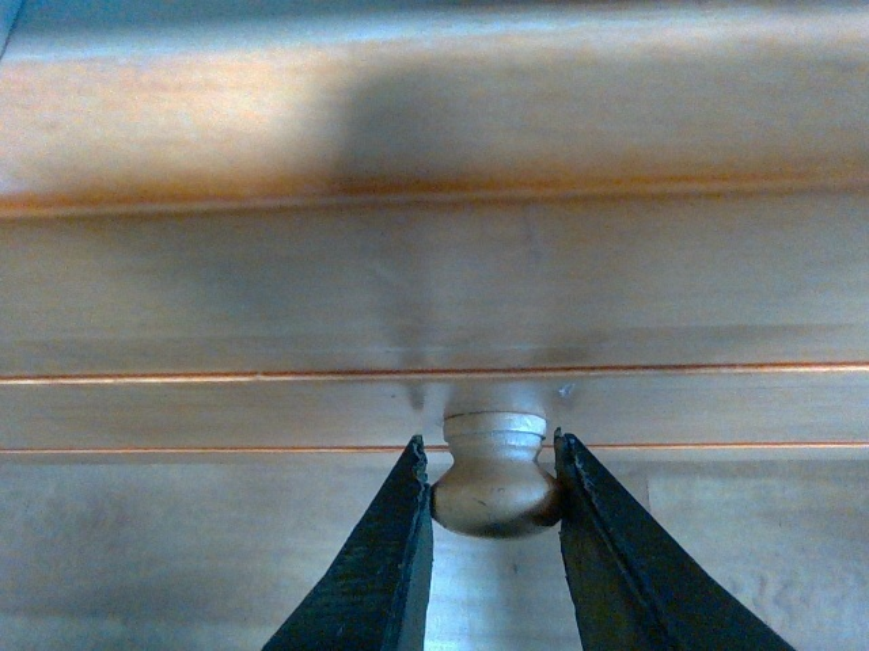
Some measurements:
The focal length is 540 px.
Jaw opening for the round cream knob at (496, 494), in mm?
about 17 mm
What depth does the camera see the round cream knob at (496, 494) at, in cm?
about 8.5 cm
